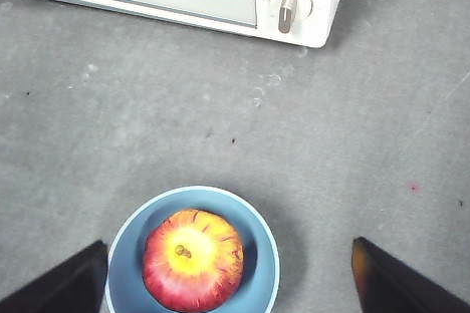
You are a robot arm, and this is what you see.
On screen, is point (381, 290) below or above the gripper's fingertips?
below
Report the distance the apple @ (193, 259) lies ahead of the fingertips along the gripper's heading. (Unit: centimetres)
15.3
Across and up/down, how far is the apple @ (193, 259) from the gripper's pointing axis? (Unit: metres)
left 0.025; down 0.110
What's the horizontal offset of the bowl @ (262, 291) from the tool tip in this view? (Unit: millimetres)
right 23
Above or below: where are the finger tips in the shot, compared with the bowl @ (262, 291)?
above
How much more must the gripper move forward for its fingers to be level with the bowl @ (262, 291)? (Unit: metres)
0.160
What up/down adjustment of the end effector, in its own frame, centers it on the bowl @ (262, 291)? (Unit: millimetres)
down 143
